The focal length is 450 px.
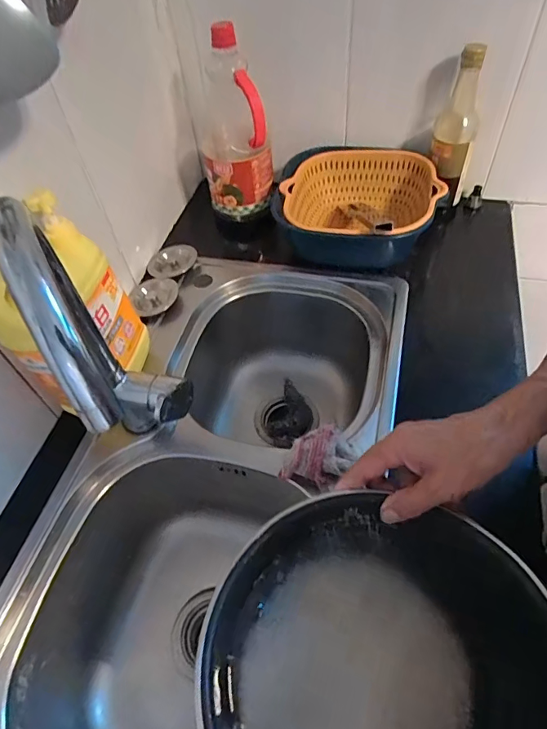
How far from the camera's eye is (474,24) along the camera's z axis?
2.089 feet

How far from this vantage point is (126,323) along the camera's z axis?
0.578m

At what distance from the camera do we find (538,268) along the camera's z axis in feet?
3.076

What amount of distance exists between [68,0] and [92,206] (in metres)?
0.235

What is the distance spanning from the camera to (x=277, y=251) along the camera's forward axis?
0.892 meters

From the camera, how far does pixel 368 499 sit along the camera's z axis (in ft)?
1.254

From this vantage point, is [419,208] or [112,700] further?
[419,208]

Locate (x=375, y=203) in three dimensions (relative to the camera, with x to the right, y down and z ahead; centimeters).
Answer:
(19.1, -30.0, 84.7)

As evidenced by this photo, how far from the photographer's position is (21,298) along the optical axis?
0.245 m

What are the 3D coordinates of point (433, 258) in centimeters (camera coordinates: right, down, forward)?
(30.9, -20.5, 88.1)

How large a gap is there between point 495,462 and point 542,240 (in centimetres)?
74.0

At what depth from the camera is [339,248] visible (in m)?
0.690

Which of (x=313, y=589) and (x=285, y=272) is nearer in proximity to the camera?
(x=313, y=589)

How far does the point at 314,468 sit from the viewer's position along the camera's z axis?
19.84 inches

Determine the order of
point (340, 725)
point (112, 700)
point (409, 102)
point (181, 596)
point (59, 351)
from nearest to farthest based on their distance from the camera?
point (59, 351), point (340, 725), point (112, 700), point (181, 596), point (409, 102)

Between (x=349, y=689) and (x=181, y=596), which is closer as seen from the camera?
(x=349, y=689)

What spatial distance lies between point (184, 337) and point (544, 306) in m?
0.798

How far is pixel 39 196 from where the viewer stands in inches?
18.15

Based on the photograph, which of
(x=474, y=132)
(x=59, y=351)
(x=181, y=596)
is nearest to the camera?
(x=59, y=351)

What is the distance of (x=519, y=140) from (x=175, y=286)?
0.632 m

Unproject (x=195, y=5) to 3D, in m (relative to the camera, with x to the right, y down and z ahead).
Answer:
(-0.132, -0.609, 0.770)

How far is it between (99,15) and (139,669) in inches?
35.72

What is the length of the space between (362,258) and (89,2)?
0.535m
